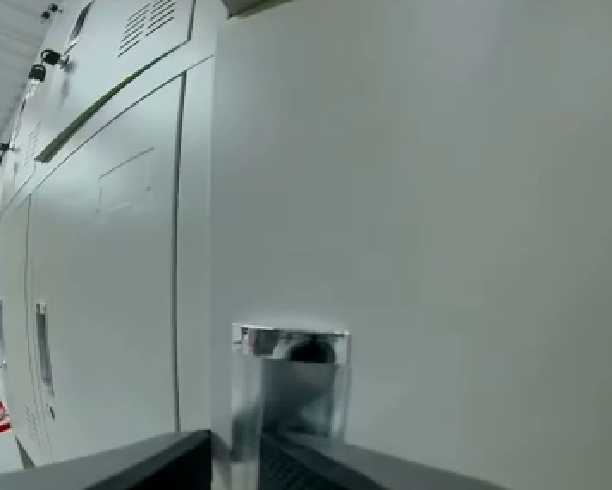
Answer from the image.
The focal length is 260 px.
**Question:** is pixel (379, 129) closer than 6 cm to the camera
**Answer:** Nope.

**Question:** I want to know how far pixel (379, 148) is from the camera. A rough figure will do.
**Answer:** Around 12 cm.

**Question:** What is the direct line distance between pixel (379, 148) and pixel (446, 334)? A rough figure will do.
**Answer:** About 8 cm.

